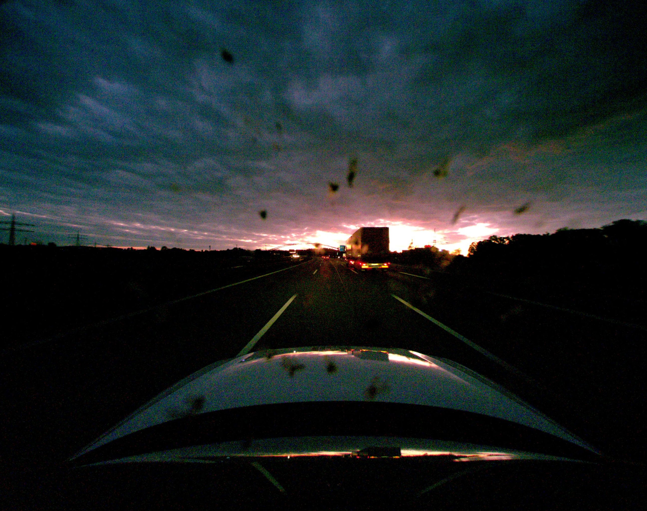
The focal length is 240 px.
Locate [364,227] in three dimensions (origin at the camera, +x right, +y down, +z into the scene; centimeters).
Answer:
(302, -220, 2011)

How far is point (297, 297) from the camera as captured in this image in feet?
28.6

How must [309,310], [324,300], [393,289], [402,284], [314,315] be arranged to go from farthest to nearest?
[402,284] → [393,289] → [324,300] → [309,310] → [314,315]

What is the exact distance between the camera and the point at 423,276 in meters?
16.3

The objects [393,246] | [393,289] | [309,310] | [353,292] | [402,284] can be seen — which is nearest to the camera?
[309,310]

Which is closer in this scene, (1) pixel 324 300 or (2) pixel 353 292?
(1) pixel 324 300

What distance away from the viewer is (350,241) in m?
30.7

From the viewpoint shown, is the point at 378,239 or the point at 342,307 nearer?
the point at 342,307

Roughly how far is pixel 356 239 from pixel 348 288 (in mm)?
13795

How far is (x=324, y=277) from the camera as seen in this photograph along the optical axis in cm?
1654

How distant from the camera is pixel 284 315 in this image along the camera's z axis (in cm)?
614

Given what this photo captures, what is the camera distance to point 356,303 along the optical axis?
24.7 feet

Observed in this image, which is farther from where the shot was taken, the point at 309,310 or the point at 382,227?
the point at 382,227

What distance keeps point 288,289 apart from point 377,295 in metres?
4.16

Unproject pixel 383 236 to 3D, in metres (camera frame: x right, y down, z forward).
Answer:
(4.61, -1.41, 20.12)

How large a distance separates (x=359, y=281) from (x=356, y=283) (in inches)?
37.1

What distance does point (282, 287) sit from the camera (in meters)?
11.4

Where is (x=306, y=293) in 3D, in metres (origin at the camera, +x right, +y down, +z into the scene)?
(-0.85, 1.56, 9.78)

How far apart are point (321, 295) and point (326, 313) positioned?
3.06 metres

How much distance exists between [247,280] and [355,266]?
13903mm

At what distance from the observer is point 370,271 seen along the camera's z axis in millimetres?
21876

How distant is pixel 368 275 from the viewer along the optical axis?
17579 mm

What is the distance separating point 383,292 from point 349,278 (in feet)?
19.8
